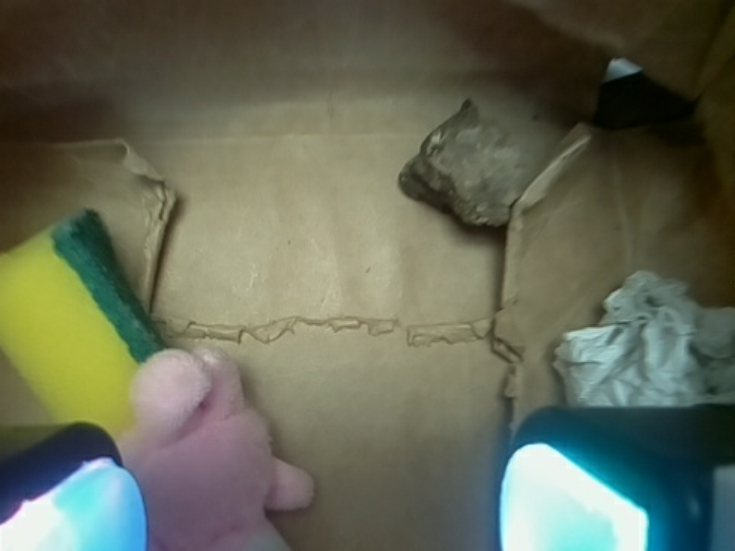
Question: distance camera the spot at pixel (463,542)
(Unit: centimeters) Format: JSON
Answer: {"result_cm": 14.7}

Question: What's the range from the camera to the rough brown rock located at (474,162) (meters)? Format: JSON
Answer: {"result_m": 0.140}

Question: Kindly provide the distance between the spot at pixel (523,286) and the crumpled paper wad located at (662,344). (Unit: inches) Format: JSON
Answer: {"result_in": 1.6}

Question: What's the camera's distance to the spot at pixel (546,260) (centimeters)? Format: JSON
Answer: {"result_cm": 16.2}

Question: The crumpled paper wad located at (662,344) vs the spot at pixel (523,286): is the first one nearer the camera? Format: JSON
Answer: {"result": true}

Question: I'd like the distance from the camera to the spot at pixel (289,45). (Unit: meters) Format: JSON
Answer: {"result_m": 0.151}

